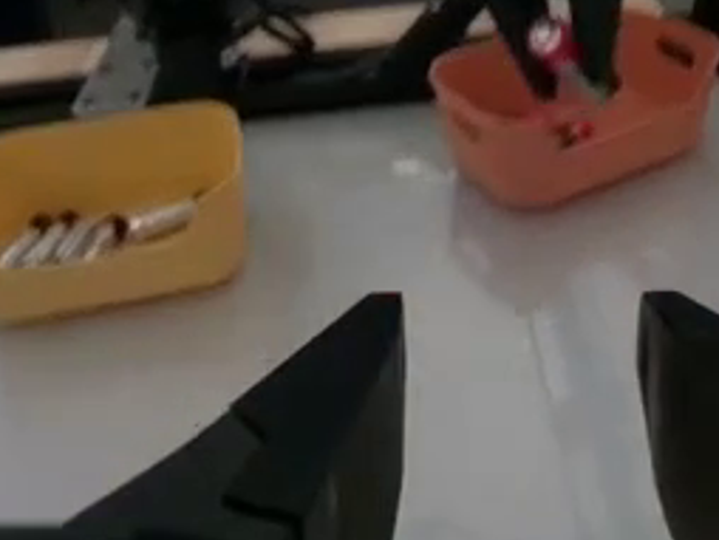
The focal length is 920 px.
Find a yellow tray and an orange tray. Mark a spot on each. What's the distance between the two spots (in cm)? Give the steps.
Yellow tray: pixel (151, 156), depth ≈ 50.5 cm
Orange tray: pixel (522, 165), depth ≈ 48.1 cm
Difference across the image ≈ 20.2 cm
Depth difference = 50.5 - 48.1 = 2.4 cm
Distance = √(difference across the image² + depth difference²) = √(20.2² + 2.4²) = 20.3 cm
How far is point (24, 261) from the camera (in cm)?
47.6
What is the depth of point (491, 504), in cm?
34.1
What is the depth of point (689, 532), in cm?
8.9
